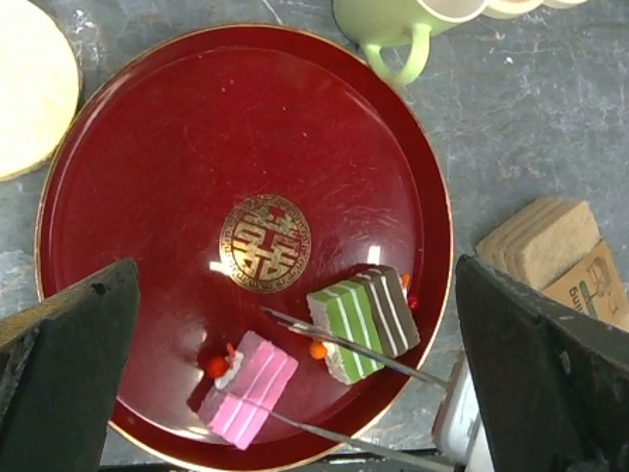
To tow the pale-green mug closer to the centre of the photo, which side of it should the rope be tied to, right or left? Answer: left
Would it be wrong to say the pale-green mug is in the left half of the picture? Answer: yes
